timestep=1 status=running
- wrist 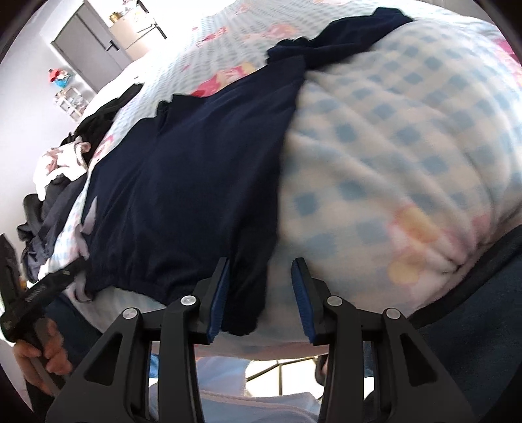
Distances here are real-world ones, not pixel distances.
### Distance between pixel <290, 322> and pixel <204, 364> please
9.5 in

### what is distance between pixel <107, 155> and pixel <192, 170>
10.3 in

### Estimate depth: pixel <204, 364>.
9.4 in

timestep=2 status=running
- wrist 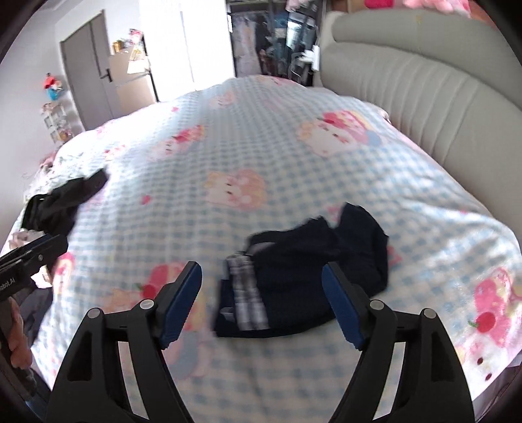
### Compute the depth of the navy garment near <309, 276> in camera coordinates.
9.4 in

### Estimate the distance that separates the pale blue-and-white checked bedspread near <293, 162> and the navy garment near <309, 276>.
11.3 in

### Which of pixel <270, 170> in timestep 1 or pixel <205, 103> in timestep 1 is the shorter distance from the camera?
Pixel <270, 170> in timestep 1

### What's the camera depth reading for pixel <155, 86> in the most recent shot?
60.5 in

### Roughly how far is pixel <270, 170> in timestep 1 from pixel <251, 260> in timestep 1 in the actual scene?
2.3 in

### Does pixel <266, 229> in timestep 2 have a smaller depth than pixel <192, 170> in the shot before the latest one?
No

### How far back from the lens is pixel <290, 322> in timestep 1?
4.2 in

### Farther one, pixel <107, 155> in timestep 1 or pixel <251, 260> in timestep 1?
Pixel <107, 155> in timestep 1

